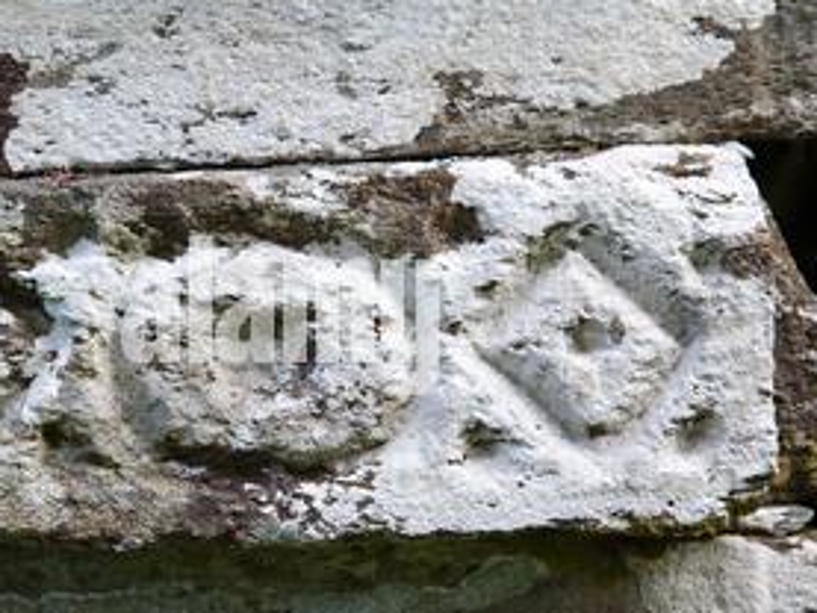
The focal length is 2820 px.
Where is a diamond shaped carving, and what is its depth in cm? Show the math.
Pixel: (582, 349)
Edge pixels: (517, 305), (653, 399)
Size in the image = √((653 - 517)² + (399 - 305)²) = 165 px
Physical size ≈ 6.0 cm
Depth = focal length × physical size / size in the image = 2820 × 6.0 / 165 = 102.5 cm
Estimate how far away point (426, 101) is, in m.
1.07
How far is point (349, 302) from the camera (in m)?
1.03
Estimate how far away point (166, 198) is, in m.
1.04
